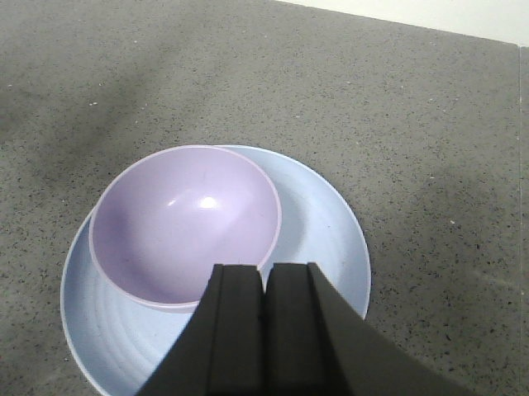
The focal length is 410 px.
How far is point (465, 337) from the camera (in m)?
0.30
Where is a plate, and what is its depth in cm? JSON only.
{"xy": [118, 338], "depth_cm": 28.7}
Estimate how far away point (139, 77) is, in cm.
47.8
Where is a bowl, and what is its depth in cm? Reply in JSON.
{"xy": [192, 208], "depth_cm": 35.3}
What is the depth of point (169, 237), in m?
0.34
